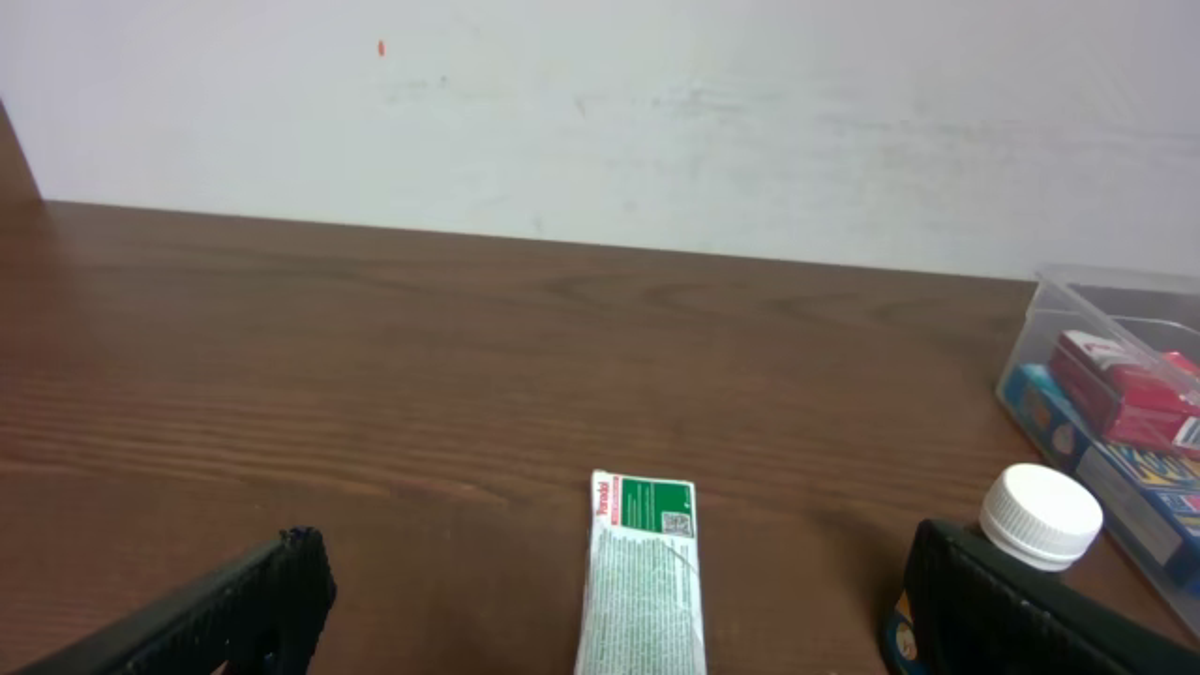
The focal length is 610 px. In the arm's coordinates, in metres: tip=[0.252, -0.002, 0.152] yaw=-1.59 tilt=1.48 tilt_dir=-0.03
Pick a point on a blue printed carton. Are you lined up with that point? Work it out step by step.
Blue printed carton: at (1144, 484)
Where the gripper would land, going straight down: below the picture
Offset right in the picture ≈ 0.291 m
Offset up in the picture ≈ 0.163 m
Picture right, in the arm's axes = (cos(yaw), sin(yaw)) = (cos(-1.59), sin(-1.59)) = (-0.019, -1.000)
Picture up, in the arm's axes = (-sin(yaw), cos(yaw)) = (1.000, -0.019)
Move = offset right × picture right + offset up × picture up = 0.291 × (-0.019, -1.000) + 0.163 × (1.000, -0.019) = (0.157, -0.294) m
New position = tip + move = (0.252, -0.002) + (0.157, -0.294) = (0.409, -0.296) m
Distance to move = √(0.157² + (-0.294)²) = 0.333 m
Lined up (within 0.02 m)? 0.333 ≥ 0.02, so no
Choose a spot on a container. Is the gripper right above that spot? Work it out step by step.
Container: at (1097, 390)
Where the gripper would land, going straight down: below the picture
Offset right in the picture ≈ 0.297 m
Offset up in the picture ≈ 0.220 m
Picture right, in the arm's axes = (cos(yaw), sin(yaw)) = (cos(-1.59), sin(-1.59)) = (-0.019, -1.000)
Picture up, in the arm's axes = (-sin(yaw), cos(yaw)) = (1.000, -0.019)
Move = offset right × picture right + offset up × picture up = 0.297 × (-0.019, -1.000) + 0.220 × (1.000, -0.019) = (0.214, -0.301) m
New position = tip + move = (0.252, -0.002) + (0.214, -0.301) = (0.466, -0.303) m
Distance to move = √(0.214² + (-0.301)²) = 0.369 m
Lined up (within 0.02 m)? 0.369 ≥ 0.02, so no
